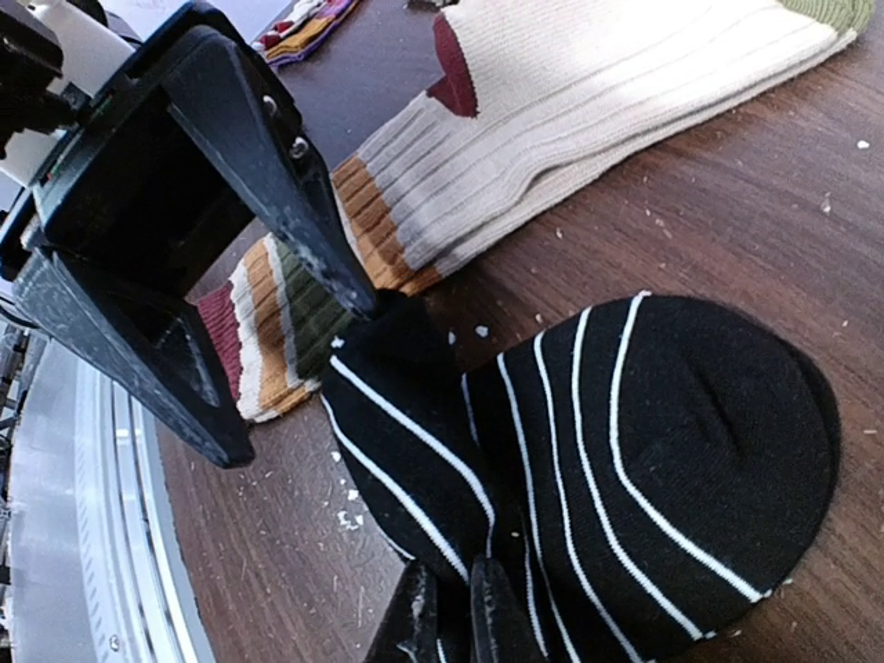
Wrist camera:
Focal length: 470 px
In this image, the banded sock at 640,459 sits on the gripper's right.
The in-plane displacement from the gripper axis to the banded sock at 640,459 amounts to 3.6 cm to the right and 2.9 cm up.
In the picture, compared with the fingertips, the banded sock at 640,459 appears higher.
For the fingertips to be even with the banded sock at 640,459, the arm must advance 0.5 cm.
